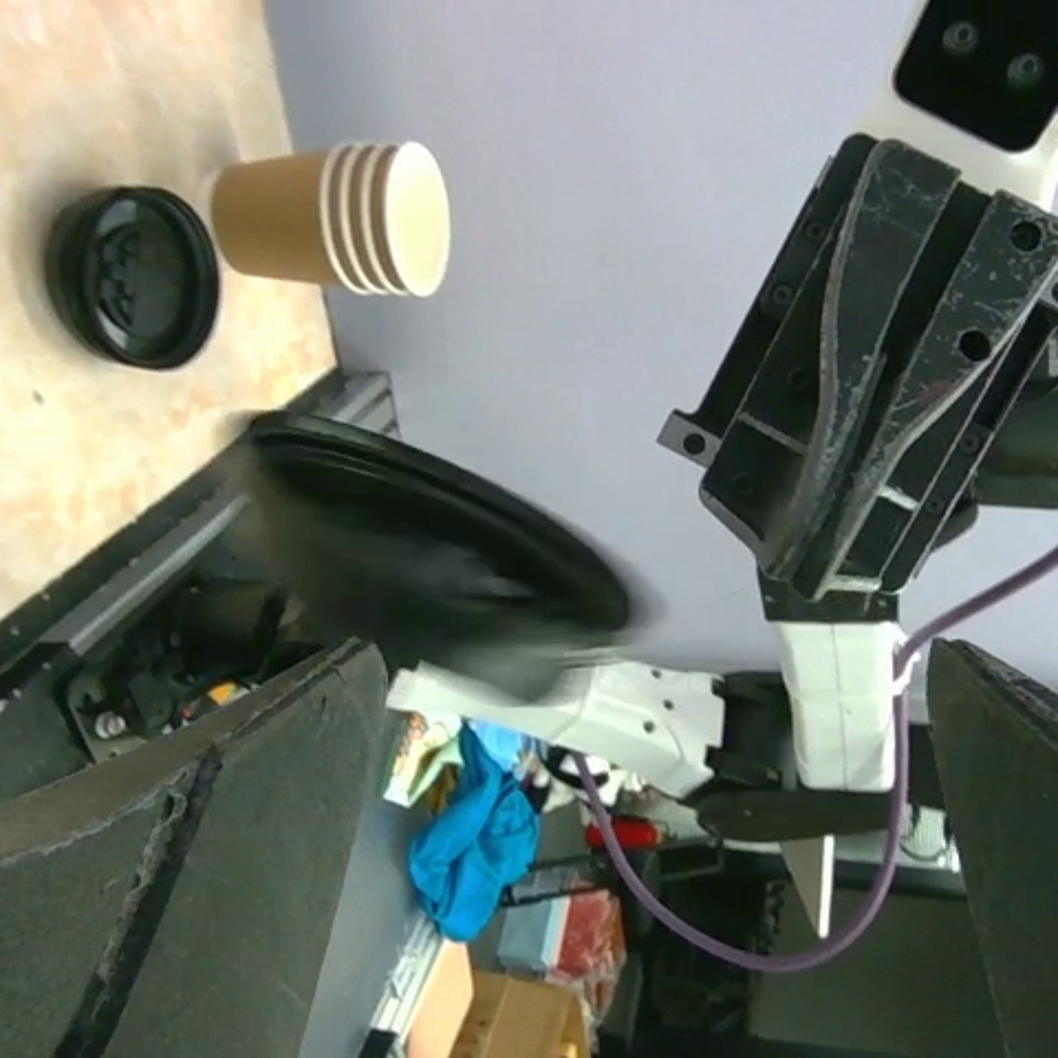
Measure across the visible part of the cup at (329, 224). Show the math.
Actual span ≈ 7.5 cm
Edge pixels: (329, 148), (329, 283)
Apparent span = 283 - 148 = 135 px
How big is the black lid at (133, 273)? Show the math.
Actual span ≈ 8.8 cm
Edge pixels: (133, 188), (133, 364)
Apparent span = 364 - 188 = 176 px
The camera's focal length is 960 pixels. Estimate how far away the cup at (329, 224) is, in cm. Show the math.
Distance from the camera = focal length × actual span / apparent span = 960 × 7.5 / 135 = 53.3 cm
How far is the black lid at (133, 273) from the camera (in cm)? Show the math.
Distance from the camera = focal length × actual span / apparent span = 960 × 8.8 / 176 = 48.0 cm
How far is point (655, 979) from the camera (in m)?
4.48
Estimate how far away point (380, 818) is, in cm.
83.6
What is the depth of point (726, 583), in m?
0.88
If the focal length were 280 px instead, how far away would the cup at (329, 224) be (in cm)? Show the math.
Distance from the camera = focal length × actual span / apparent span = 280 × 7.5 / 135 = 15.6 cm
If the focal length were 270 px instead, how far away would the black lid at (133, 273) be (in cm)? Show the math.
Distance from the camera = focal length × actual span / apparent span = 270 × 8.8 / 176 = 13.5 cm
